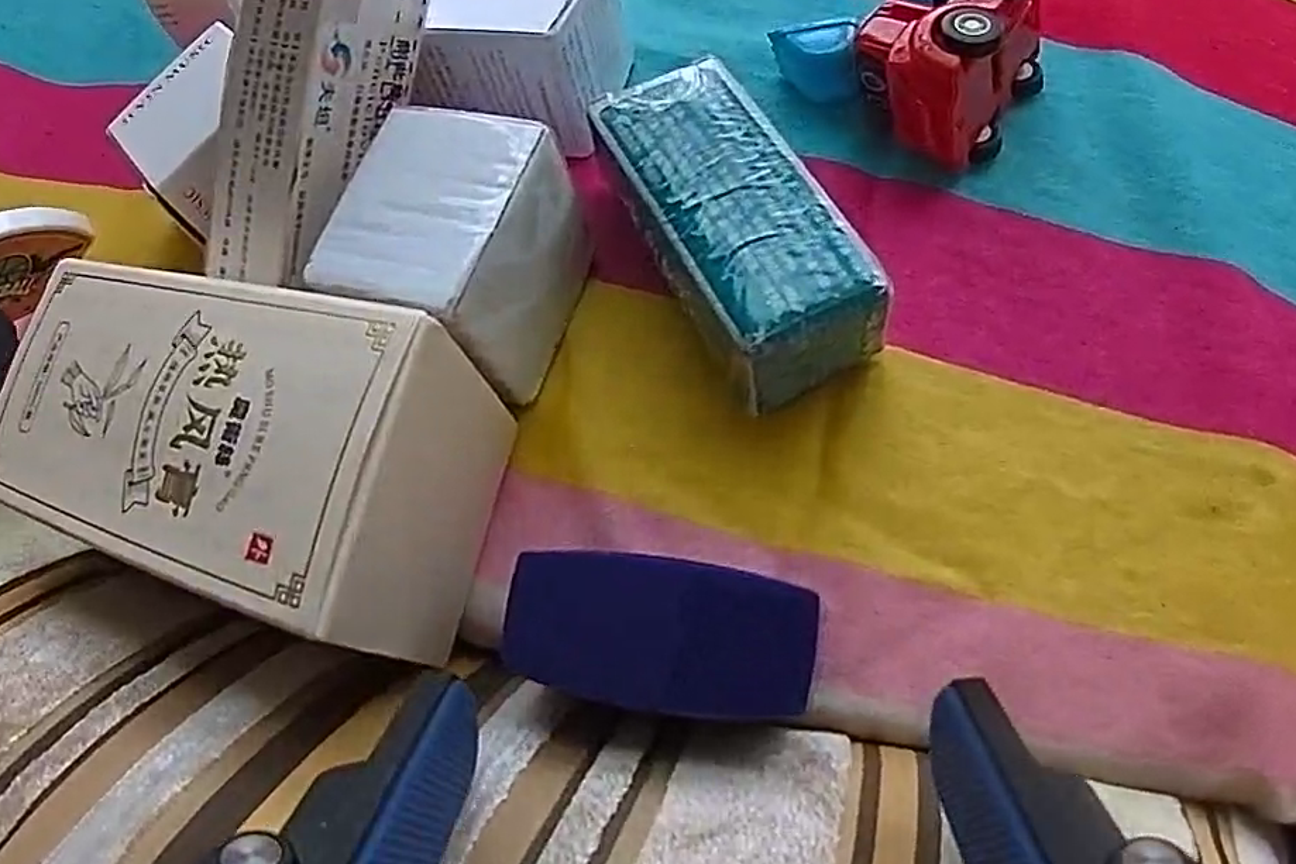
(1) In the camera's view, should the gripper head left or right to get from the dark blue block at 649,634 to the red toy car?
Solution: Right.
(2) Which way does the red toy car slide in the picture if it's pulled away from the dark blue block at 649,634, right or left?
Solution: Right.
